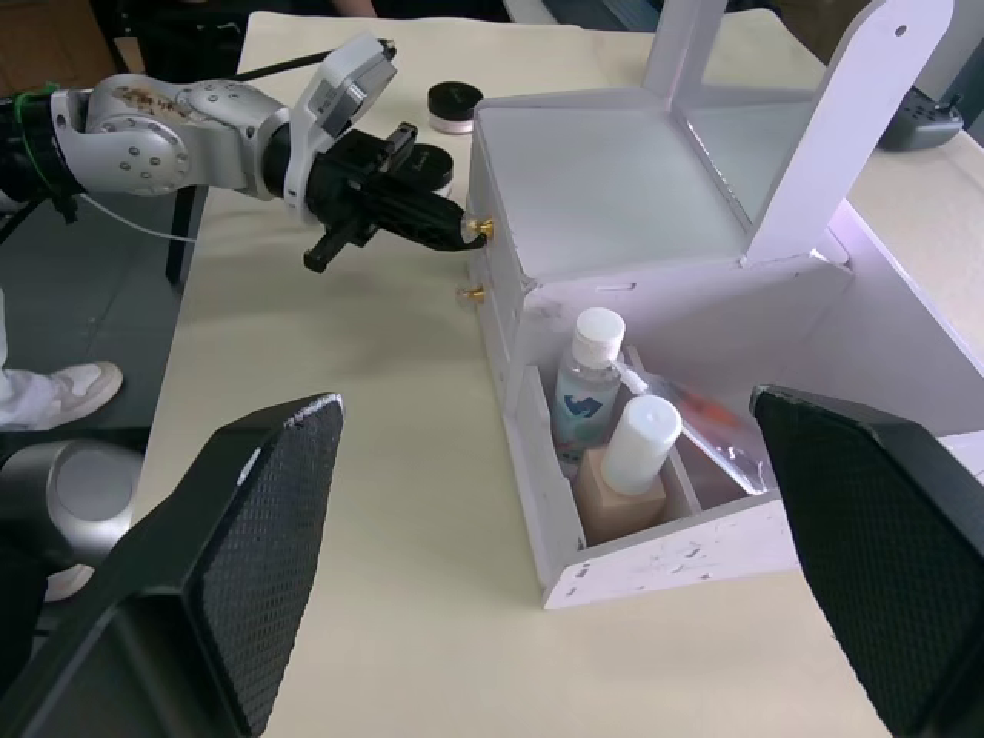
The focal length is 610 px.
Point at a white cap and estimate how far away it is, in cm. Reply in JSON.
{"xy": [648, 431], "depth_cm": 24.1}
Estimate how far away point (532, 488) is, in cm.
32.6
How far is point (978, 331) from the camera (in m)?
0.46
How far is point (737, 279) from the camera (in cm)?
30.2
